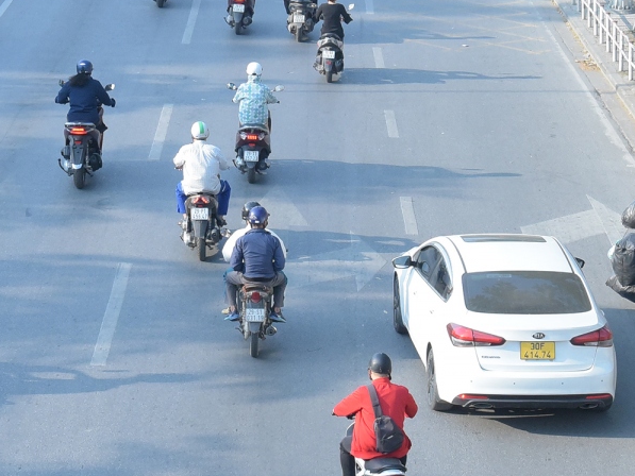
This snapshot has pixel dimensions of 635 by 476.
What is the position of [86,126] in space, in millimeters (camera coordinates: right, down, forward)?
(-2991, -1443, 19327)

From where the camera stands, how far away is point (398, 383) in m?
13.7

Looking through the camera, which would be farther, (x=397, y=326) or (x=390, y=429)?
(x=397, y=326)

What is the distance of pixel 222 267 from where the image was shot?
1684cm

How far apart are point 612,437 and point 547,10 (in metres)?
20.3

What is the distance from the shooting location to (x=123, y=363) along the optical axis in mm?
14024

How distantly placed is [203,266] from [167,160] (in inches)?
167

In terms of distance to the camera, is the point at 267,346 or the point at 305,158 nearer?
the point at 267,346

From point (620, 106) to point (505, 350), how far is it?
12110 millimetres

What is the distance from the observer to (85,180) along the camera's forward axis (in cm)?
1947

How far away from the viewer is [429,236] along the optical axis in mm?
17577

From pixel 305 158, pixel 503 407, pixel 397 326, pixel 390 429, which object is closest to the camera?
pixel 390 429

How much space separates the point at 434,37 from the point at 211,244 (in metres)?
12.9

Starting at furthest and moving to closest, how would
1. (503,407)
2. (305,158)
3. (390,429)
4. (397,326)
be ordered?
(305,158), (397,326), (503,407), (390,429)

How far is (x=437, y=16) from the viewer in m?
30.7

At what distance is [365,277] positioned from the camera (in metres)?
16.4

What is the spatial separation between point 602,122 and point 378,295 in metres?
8.23

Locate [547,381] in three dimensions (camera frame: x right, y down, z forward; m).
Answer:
(1.95, 1.23, 12.34)

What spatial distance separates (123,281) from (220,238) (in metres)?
1.40

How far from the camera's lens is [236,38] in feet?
93.1

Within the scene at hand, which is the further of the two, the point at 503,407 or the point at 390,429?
the point at 503,407

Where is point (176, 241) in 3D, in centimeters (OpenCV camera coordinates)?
(-168, 5, 1758)

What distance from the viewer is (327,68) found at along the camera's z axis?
25.1 metres
